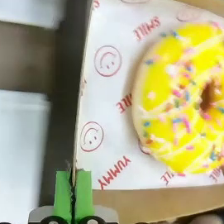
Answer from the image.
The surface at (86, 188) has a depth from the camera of 0.13 m.
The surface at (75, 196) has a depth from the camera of 0.12 m.
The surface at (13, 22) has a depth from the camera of 0.44 m.
